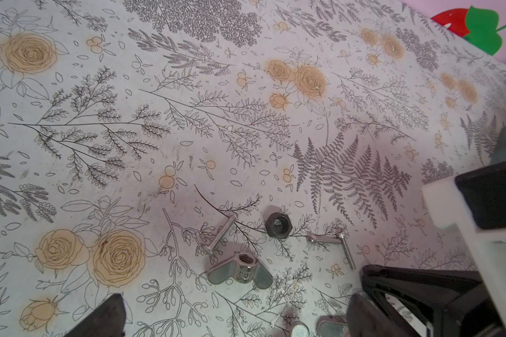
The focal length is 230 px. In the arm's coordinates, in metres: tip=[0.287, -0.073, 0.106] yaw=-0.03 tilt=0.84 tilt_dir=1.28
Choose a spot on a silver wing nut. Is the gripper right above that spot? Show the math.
Silver wing nut: at (240, 269)
Where the gripper would land: (206, 281)
Gap right in the picture ~ 0.024 m
Gap up in the picture ~ 0.009 m
Picture right, in the arm's axes = (cos(yaw), sin(yaw)) = (cos(-0.03), sin(-0.03)) = (1.000, -0.030)
Picture up, in the arm's axes = (-sin(yaw), cos(yaw)) = (0.030, 1.000)
Move = gap right * picture right + gap up * picture up = 0.024 * (1.000, -0.030) + 0.009 * (0.030, 1.000) = (0.024, 0.008) m
Goal = tip + move = (0.287, -0.073) + (0.024, 0.008) = (0.311, -0.065) m
Distance to move = sqrt(0.024**2 + 0.008**2) = 0.025 m
Lined up (within 0.02 m)? 0.025 >= 0.02, so no
